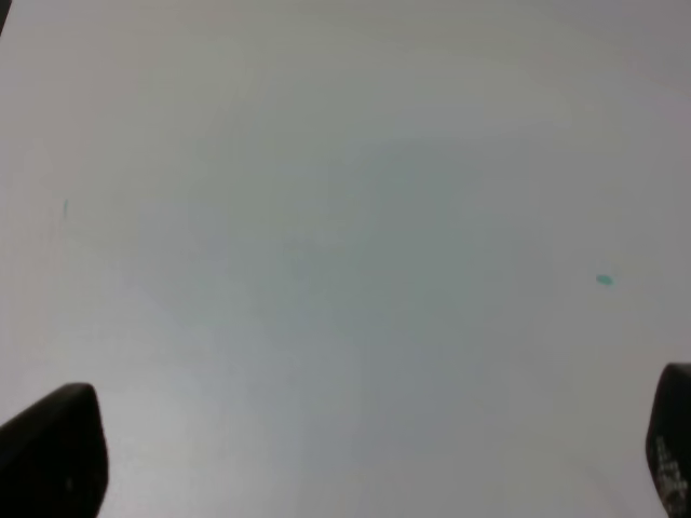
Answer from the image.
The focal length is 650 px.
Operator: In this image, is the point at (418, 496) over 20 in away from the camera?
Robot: no
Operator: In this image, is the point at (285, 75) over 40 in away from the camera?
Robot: no
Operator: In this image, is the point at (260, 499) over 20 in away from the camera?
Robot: no
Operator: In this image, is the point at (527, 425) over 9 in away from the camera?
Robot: yes
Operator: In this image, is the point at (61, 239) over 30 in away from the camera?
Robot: no
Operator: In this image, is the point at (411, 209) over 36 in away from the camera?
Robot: no
